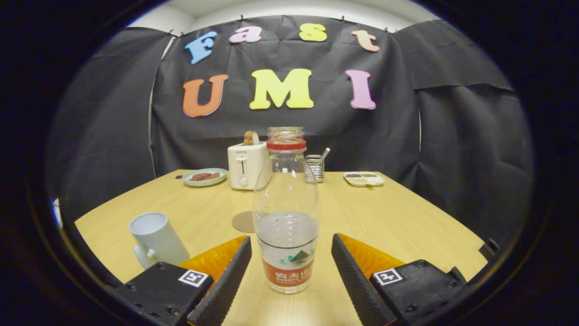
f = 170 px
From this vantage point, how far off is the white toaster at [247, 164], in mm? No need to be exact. 513
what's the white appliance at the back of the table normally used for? It's used for toasting slices of bread.
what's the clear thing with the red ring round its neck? a plastic bottle
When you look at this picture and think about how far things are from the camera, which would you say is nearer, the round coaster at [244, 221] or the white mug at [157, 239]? white mug
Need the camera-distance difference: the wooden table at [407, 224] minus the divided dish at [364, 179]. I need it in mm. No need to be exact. -284
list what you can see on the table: There's a bottle, a mug, a toaster with bread, a round coaster, a plate with food, a wire holder and a white dish.
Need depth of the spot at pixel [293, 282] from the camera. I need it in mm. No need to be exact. 141
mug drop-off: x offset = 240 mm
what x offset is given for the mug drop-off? 240 mm
